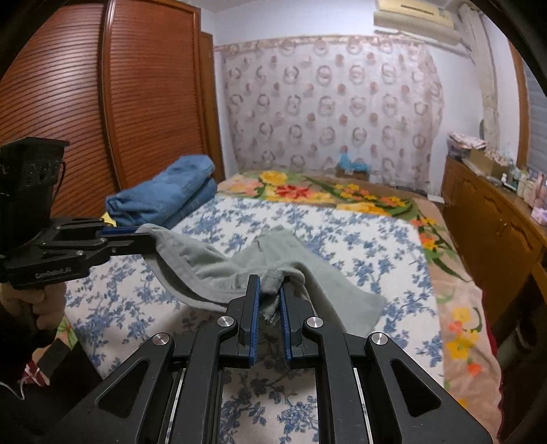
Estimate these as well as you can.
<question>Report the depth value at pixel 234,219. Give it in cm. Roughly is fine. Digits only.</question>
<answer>46</answer>
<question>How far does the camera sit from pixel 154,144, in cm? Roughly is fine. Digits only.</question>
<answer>96</answer>
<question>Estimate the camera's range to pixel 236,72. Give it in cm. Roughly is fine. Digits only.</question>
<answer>183</answer>
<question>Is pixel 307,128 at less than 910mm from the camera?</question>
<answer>Nope.</answer>
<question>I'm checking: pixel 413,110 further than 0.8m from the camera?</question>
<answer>Yep.</answer>
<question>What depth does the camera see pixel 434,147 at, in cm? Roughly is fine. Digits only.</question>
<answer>146</answer>
